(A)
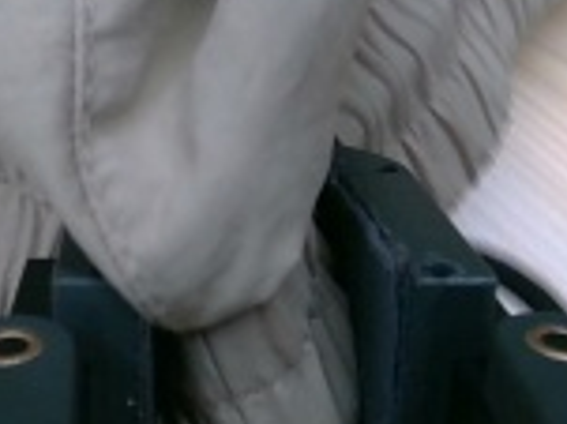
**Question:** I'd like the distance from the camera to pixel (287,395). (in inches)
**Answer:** 3.4 inches.

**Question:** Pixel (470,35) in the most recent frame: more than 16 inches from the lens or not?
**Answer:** No.

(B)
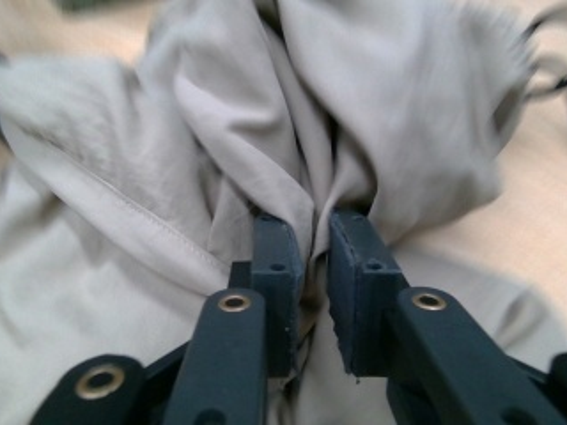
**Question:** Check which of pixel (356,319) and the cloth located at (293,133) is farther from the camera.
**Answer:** The cloth located at (293,133).

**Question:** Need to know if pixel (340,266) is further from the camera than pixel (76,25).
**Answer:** No.

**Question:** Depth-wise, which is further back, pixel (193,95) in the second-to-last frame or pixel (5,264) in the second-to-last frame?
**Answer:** Pixel (5,264) in the second-to-last frame.

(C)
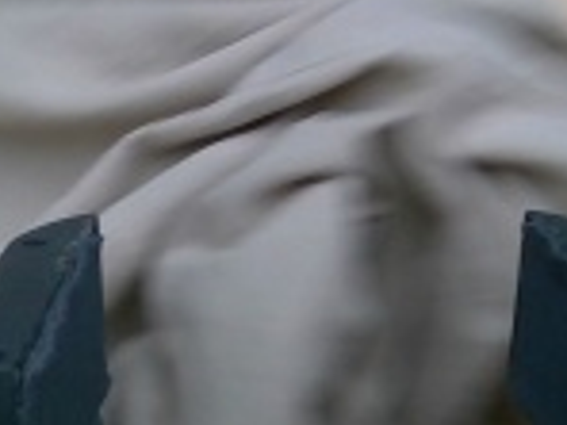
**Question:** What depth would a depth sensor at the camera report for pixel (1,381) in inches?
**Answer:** 2.6 inches.

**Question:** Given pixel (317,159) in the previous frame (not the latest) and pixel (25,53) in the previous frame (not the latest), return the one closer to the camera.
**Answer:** Pixel (317,159) in the previous frame (not the latest).

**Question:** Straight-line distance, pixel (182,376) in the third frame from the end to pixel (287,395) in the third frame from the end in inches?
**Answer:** 0.4 inches.

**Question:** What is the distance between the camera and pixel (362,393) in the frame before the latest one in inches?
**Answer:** 4.5 inches.

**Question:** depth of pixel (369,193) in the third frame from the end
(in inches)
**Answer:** 3.6 inches.

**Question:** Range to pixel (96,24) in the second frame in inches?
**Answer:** 11.6 inches.

